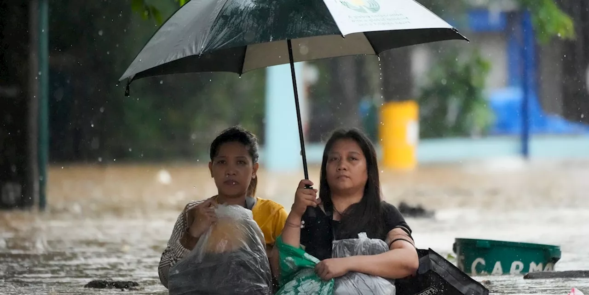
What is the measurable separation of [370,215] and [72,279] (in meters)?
4.25

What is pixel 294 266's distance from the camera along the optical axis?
324 inches

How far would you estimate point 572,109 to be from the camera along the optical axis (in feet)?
175

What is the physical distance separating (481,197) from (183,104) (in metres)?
22.1

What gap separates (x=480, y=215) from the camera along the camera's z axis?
21.1 metres

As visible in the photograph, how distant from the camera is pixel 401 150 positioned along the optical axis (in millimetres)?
37781

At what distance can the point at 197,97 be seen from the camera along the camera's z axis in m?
46.7

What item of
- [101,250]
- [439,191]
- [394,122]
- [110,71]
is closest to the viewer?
[101,250]

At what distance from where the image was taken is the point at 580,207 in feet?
73.0

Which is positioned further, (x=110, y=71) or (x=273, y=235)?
(x=110, y=71)

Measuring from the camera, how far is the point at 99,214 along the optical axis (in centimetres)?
2264

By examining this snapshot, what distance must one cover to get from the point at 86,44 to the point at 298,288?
120 feet

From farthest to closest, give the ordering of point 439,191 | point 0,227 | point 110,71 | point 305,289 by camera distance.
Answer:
point 110,71 → point 439,191 → point 0,227 → point 305,289

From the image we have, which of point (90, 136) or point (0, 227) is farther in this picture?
point (90, 136)

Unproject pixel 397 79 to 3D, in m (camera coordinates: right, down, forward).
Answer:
(2.30, -1.53, 41.75)

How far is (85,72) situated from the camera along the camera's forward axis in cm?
4462

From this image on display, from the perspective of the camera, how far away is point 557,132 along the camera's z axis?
4675 centimetres

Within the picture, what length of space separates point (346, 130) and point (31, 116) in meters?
14.1

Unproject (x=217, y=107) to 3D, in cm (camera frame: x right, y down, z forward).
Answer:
(-193, -100, 4681)

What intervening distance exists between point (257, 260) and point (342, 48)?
231 cm

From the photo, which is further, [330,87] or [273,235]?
[330,87]

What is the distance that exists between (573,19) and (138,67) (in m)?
38.9

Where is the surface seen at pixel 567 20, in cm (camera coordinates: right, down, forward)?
(504, -234, 3444)
